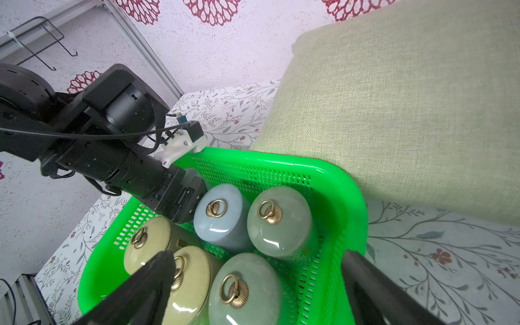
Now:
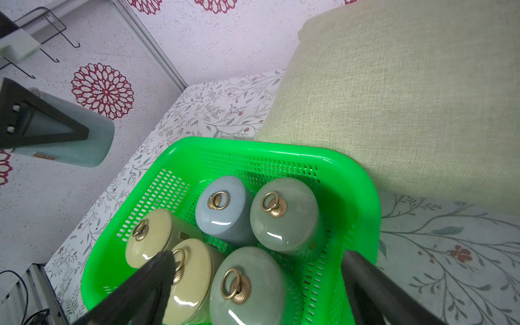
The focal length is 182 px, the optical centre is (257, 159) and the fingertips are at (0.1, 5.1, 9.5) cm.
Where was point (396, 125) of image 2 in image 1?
[381, 139]
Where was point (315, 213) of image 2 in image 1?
[308, 220]
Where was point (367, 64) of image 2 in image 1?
[355, 81]
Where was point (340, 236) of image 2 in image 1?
[332, 241]
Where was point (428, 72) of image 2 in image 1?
[408, 91]
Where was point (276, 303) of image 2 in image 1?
[272, 306]
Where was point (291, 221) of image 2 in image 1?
[286, 227]
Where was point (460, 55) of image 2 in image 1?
[436, 76]
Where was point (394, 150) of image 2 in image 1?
[379, 161]
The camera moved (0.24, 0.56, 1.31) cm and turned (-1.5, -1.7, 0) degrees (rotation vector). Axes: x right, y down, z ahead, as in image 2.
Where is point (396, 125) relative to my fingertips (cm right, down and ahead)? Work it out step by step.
Same point in image 1: (381, 139)
Lens distortion: small
Corrected for the turn = (381, 139) rotated by (1.5, 1.7, 0) degrees = (389, 134)
Disparity in y = 134 - 125 = 9 px, too small to triangulate
Depth by eye ≈ 18.1 cm
Right of the camera ≈ 13.9 cm
Down from the camera ≈ -3.1 cm
From the fingertips = (right, down, depth) - fingertips = (13.9, -3.1, 18.1) - (0.1, 5.1, 9.5) = (13.8, -8.2, 8.6) cm
If I closed now, would that point be between the fingertips? no
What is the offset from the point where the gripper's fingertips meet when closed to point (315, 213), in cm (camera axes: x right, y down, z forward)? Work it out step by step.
Same point in image 1: (308, 220)
Lens distortion: small
Corrected for the turn = (308, 220) rotated by (1.5, 1.7, 0) degrees = (313, 215)
Disparity in x = 313 - 315 = -2 px, too small to triangulate
Depth by eye ≈ 19.2 cm
Right of the camera ≈ 6.1 cm
Down from the camera ≈ 5.4 cm
From the fingertips = (right, down, depth) - fingertips = (6.1, 5.4, 19.2) - (0.1, 5.1, 9.5) = (6.0, 0.3, 9.7) cm
If I closed now, would that point be between the fingertips? no
